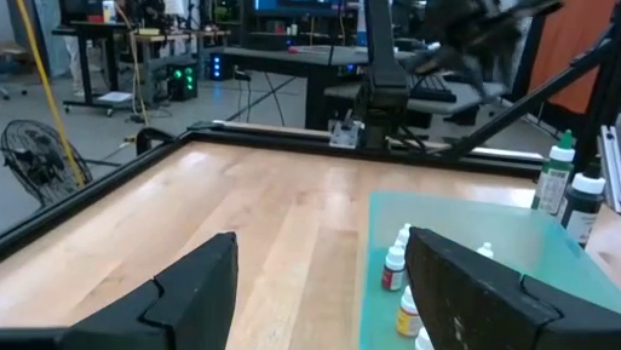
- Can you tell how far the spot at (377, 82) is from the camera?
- 705 millimetres
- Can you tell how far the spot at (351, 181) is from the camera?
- 653 millimetres
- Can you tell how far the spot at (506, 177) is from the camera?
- 721 millimetres
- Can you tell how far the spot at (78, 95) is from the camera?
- 4429 millimetres
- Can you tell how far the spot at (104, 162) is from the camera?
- 2915 millimetres
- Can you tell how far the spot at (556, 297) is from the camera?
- 68 millimetres
